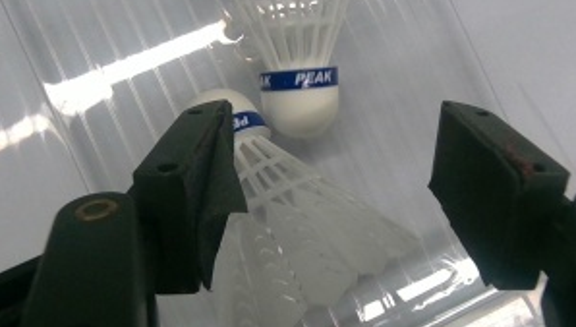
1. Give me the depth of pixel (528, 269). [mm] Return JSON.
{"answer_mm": 77}
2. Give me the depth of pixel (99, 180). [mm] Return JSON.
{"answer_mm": 156}
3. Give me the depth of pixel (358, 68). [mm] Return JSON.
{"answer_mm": 157}
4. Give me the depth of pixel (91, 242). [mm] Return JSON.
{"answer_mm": 70}
